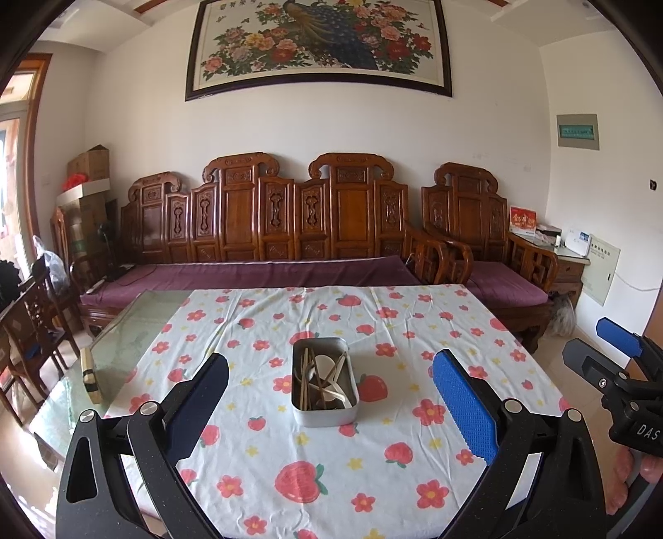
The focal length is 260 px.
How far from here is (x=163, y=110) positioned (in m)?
1.216

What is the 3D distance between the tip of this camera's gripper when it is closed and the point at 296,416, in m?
0.347

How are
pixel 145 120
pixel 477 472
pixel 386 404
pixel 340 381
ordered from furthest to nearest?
pixel 145 120
pixel 340 381
pixel 386 404
pixel 477 472

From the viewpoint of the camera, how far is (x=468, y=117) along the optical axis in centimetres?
130.7

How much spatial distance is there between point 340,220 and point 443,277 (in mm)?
729

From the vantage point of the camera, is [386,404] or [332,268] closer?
[386,404]

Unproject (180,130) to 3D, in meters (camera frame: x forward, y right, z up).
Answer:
(1.302, -1.041, 1.049)

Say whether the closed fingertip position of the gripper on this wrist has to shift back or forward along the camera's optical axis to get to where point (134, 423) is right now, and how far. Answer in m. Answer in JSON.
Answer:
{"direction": "back", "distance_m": 0.077}

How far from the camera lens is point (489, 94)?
3.964 feet

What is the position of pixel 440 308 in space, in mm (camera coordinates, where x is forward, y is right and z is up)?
(802, 368, -88)

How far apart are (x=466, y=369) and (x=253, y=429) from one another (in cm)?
49.7

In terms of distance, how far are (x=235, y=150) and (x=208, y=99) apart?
18.12 inches

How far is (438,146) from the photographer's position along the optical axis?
1.407 m

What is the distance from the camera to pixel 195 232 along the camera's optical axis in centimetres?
149.5

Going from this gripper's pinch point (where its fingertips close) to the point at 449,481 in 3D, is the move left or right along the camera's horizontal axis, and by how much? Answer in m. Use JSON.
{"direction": "right", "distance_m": 0.194}

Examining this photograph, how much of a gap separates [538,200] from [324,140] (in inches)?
69.35

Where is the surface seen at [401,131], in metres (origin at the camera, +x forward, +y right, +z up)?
(1.376, 0.450, 0.961)

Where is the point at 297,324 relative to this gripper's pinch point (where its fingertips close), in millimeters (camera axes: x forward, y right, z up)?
(594, -96, -88)

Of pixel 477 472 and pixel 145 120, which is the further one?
pixel 145 120

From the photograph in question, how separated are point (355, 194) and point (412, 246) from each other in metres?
0.462

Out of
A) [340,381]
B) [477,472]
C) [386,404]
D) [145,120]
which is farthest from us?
[145,120]

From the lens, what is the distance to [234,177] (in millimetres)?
1431

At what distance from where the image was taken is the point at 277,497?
281mm

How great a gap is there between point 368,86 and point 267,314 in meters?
1.487

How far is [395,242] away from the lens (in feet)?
5.047

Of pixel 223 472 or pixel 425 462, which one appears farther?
pixel 425 462

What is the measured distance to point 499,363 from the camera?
1.761 ft
